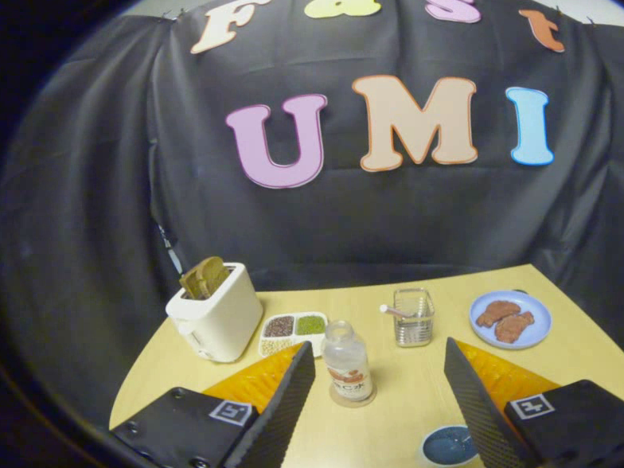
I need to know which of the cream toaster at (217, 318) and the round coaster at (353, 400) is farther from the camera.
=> the cream toaster
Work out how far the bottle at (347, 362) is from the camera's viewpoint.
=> ~11.7 inches
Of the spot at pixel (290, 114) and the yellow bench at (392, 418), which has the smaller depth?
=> the yellow bench at (392, 418)
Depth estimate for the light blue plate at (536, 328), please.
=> ~14.4 inches
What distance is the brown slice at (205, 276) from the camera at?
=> ~19.1 inches
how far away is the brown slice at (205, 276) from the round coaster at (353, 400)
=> ~14.6 inches
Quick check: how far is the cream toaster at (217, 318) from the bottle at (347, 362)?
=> ~10.2 inches
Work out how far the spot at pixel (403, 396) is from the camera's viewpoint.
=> ~13.2 inches
